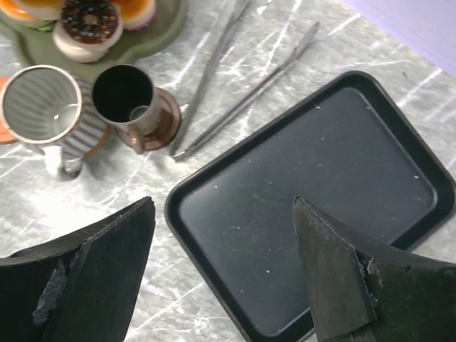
Operator: From the camera's view, is the black tray seen at column 350, row 154 to the right of my hand?
Robot: Yes.
Operator: What is the camera-frame offset (left/right, up/down, forward/back) of the black tray seen at column 350, row 154 relative to the brown saucer seen at column 159, row 139? In cm, please. Positive means right and down and forward.
Robot: (26.3, 2.0, 2.1)
